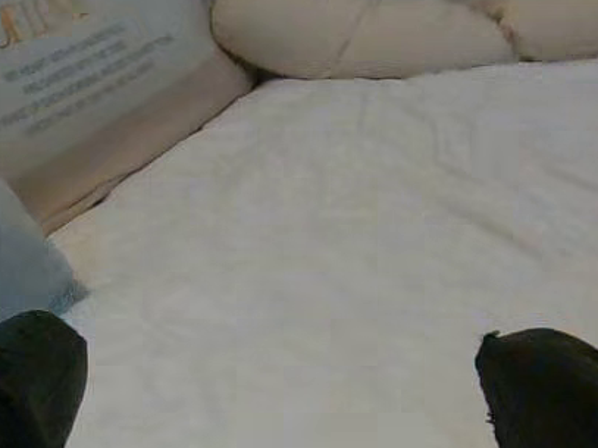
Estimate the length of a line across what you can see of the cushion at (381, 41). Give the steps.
Real size: about 45.9 cm
Edge pixels: (216, 0), (477, 65)
Size in the image = sqrt((477 - 216)^2 + (65 - 0)^2) = 269 px
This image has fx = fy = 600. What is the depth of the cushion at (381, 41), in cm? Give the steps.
Depth = focal length * real size / size in the image = 600 * 45.9 / 269 = 102.4 cm
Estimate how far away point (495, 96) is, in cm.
83.5
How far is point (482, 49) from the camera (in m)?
0.96
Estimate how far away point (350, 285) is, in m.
0.51
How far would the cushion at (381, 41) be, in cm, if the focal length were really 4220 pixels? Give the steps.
Depth = focal length * real size / size in the image = 4220 * 45.9 / 269 = 720.1 cm
